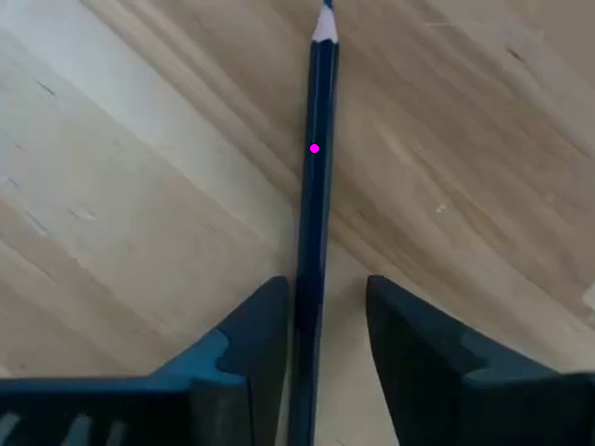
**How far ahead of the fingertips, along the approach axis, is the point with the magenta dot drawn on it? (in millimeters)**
Approx. 10 millimetres

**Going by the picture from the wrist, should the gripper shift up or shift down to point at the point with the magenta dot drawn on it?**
Up

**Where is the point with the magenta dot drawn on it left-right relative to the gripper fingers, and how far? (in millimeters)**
5 millimetres to the left

